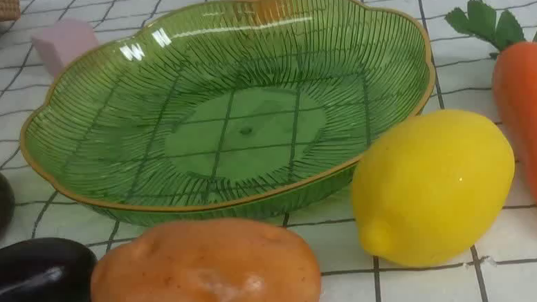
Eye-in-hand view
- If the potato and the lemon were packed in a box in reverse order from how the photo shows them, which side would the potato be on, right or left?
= right
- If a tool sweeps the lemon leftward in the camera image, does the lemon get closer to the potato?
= yes
